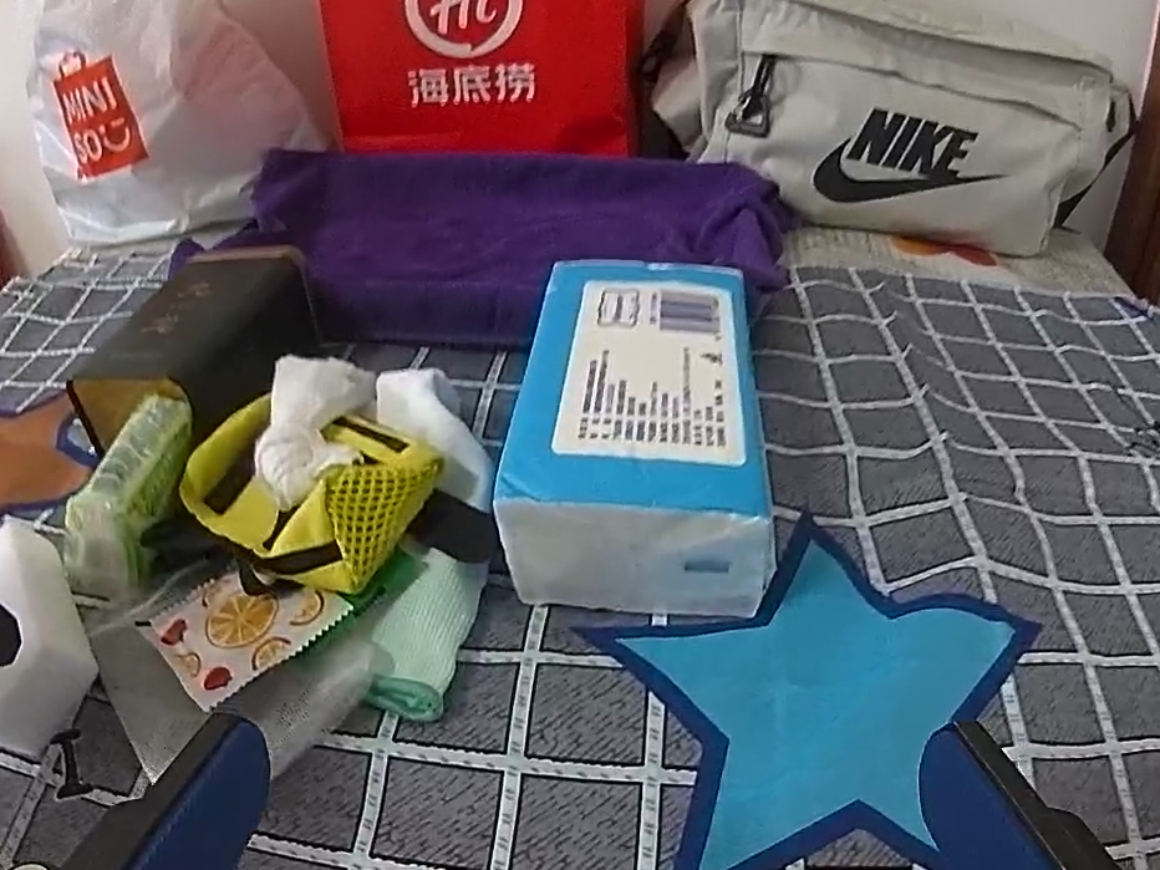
the blue tissue pack width (centimetres): 9
depth to the blue tissue pack (centimetres): 25
the blue paper star at <812, 708> z-depth (centimetres): 24
the purple cloth at <417, 248> depth from viewpoint (centimetres): 48
